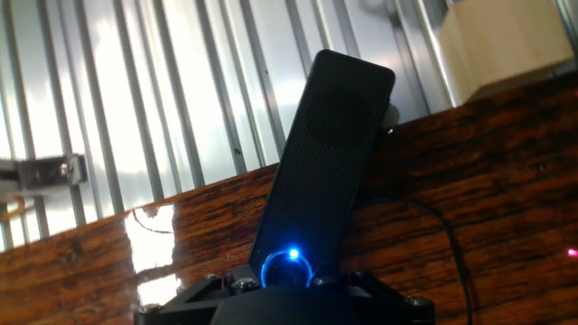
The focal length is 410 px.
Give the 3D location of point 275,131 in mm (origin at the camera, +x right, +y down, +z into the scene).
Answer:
(-14, -24, 352)

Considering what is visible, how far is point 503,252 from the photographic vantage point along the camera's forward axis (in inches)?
12.16

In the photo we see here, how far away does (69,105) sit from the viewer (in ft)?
1.28

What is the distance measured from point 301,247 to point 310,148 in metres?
0.07

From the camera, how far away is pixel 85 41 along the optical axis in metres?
0.39

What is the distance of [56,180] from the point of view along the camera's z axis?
368 mm

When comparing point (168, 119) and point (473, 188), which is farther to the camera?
point (168, 119)

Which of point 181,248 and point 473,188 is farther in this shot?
point 181,248

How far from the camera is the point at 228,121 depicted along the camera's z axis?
1.184 ft

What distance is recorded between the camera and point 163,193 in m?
0.36

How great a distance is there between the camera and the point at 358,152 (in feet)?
0.92

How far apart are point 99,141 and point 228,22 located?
16.3 cm

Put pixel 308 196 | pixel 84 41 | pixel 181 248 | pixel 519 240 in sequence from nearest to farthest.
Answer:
pixel 308 196 → pixel 519 240 → pixel 181 248 → pixel 84 41

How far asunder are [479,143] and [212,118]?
0.729 ft

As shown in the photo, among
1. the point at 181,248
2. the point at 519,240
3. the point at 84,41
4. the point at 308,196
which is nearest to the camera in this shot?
the point at 308,196

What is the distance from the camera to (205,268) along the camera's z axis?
1.145 ft

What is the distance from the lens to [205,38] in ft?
1.22

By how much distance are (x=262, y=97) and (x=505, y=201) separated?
0.695ft

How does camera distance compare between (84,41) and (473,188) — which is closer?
(473,188)

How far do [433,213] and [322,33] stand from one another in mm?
175

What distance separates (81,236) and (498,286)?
353mm

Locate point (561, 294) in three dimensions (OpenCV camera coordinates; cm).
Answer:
(19.7, 10.0, 29.9)

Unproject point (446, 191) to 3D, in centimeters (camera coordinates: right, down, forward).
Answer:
(12.1, 2.6, 32.0)
